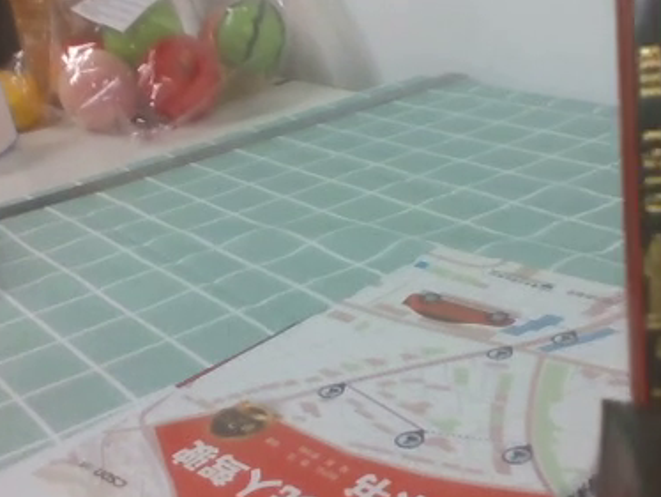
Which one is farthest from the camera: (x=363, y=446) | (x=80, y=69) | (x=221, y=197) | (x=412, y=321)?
(x=80, y=69)

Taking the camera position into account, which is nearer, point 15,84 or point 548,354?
point 548,354

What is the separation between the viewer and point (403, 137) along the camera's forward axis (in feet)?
2.615

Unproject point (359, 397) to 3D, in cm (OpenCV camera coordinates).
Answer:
(1.2, 6.0, 43.0)

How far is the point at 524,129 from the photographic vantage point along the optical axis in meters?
0.766

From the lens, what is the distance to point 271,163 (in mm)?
785

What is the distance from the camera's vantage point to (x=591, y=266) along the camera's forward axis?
53.5 cm

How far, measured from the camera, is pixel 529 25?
2.728ft

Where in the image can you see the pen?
(656, 145)

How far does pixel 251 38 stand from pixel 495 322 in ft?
2.028

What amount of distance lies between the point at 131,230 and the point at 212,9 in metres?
0.480

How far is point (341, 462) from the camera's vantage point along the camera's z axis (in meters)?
0.387

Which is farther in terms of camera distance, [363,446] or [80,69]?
[80,69]

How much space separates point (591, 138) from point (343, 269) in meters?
0.241

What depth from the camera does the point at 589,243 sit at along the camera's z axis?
56.2cm

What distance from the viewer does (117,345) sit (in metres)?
0.531

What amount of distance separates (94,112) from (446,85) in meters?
0.315

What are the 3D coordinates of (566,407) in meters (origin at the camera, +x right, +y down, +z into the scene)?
(0.089, 0.060, 0.402)
